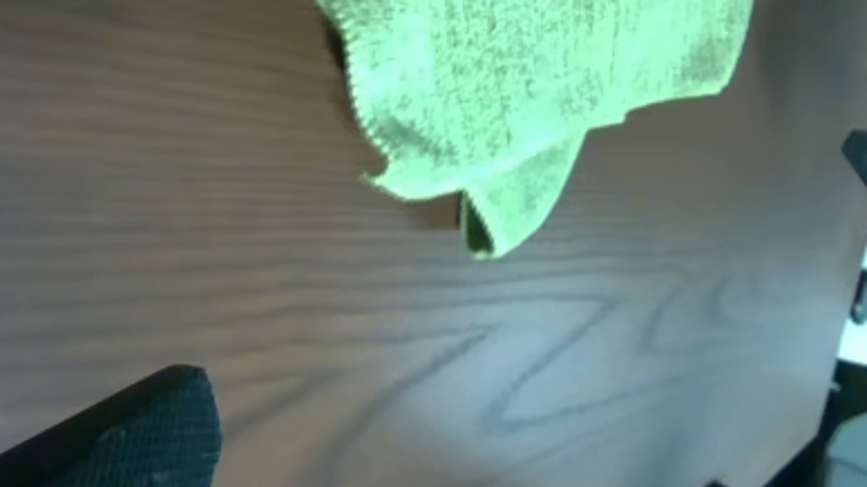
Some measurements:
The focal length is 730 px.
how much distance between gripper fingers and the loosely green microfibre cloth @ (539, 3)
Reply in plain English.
The separation between the fingertips and the loosely green microfibre cloth @ (539, 3) measures 19.5 cm.

